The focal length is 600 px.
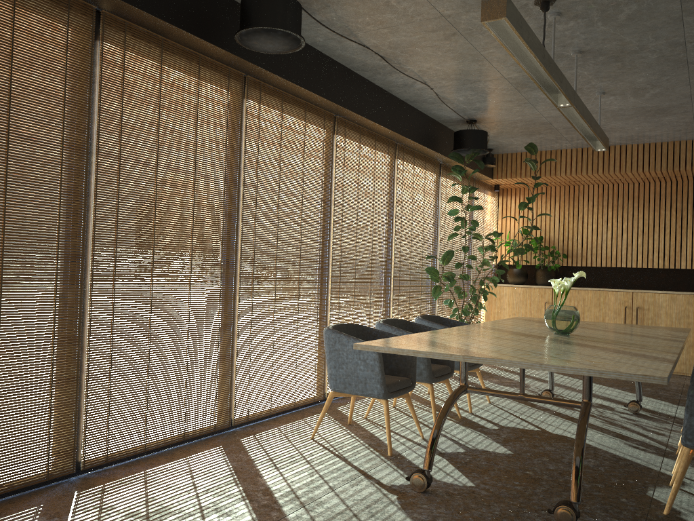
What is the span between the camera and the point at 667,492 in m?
4.01

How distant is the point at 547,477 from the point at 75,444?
3207mm

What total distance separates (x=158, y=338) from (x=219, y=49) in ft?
7.35

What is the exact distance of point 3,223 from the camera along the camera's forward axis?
346cm

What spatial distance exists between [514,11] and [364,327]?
2883 millimetres

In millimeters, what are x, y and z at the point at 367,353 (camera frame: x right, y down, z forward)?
(161, 722, 4692)

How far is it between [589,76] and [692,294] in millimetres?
4690

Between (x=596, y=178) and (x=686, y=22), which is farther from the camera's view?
(x=596, y=178)

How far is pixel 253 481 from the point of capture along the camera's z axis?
3.94 meters

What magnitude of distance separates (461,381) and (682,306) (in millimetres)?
6562

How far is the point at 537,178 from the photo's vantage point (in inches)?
334

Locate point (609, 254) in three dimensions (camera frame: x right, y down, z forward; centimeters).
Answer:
(451, -10, 1033)

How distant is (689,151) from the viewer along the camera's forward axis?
28.8ft

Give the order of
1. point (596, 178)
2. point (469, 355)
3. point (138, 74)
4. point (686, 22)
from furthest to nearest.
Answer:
point (596, 178) > point (686, 22) > point (138, 74) > point (469, 355)

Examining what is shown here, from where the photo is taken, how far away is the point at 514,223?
1120 centimetres

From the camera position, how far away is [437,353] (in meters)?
3.62

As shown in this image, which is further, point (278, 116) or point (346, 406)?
point (346, 406)

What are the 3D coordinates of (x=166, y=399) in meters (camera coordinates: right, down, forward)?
(-1.36, 1.05, 4.53)

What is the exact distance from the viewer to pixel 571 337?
4872 millimetres

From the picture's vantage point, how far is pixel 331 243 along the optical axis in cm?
648

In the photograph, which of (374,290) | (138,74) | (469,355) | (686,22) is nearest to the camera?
(469,355)

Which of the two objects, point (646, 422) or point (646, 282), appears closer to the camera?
point (646, 422)

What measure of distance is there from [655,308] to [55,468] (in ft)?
28.6
